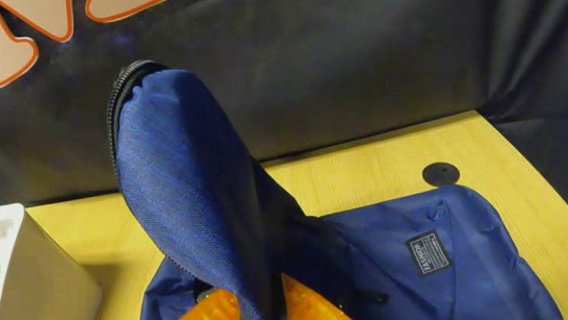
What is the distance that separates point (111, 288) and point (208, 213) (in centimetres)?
43.6

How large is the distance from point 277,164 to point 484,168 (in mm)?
325

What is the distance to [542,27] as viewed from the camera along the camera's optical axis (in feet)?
1.24

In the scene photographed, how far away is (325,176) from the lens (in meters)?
0.49

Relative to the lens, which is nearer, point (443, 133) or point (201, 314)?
point (201, 314)

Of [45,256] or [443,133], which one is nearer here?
[45,256]

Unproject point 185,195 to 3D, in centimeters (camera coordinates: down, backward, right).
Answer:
(1.4, -10.8, -3.3)

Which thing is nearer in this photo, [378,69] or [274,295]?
[274,295]

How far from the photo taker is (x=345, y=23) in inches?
15.29

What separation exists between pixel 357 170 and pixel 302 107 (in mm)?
133

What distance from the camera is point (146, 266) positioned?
1.486 ft

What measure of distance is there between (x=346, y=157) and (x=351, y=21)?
236mm

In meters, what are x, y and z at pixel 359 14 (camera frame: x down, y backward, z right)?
(-0.210, -0.381, 0.099)

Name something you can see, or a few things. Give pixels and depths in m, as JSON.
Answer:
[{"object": "bag", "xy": [446, 288], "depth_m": 0.252}, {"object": "shelf", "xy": [15, 288], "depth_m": 0.246}]

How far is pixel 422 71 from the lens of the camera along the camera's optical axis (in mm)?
447

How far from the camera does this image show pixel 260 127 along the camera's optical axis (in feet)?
1.60

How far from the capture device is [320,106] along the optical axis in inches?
18.65

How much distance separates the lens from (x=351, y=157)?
51.4 centimetres
